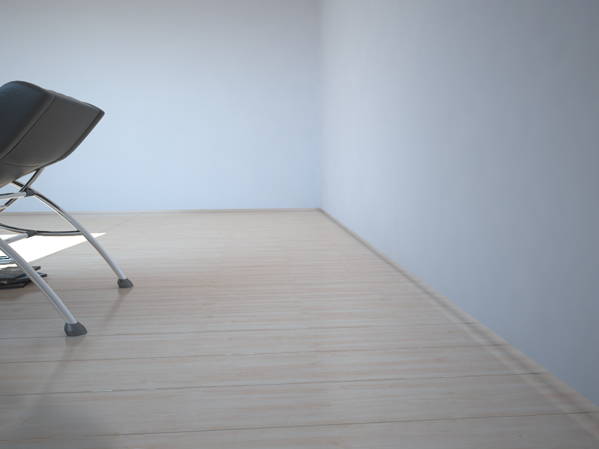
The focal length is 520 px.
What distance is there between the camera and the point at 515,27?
5.46 ft

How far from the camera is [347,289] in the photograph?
266cm

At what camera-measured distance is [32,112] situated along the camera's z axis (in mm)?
1898

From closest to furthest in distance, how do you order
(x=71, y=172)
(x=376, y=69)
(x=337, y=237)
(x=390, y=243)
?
(x=390, y=243) < (x=376, y=69) < (x=337, y=237) < (x=71, y=172)

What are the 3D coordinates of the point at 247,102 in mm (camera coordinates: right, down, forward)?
(-666, -1576, 6671)

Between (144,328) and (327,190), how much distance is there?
4288 millimetres

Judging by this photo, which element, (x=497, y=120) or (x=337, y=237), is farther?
(x=337, y=237)

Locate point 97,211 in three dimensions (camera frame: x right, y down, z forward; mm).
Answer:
(-2603, -170, 6681)

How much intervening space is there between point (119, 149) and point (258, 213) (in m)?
1.95

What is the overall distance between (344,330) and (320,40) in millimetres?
5389

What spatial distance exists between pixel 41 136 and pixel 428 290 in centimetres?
188

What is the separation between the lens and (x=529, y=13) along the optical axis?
158cm

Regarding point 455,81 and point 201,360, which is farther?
point 455,81

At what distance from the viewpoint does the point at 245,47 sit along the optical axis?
21.6ft

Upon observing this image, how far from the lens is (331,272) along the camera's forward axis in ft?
10.1

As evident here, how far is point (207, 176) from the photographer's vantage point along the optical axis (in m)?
6.74

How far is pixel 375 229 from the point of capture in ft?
12.1

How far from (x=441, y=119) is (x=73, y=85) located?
5.53 metres

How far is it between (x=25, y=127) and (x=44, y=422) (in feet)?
3.66

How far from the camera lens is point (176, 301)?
2435mm

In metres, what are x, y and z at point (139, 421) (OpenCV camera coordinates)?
(-0.40, 0.50, 1.31)

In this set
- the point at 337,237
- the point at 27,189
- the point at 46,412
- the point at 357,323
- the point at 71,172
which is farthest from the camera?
the point at 71,172

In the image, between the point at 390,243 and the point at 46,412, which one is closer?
the point at 46,412
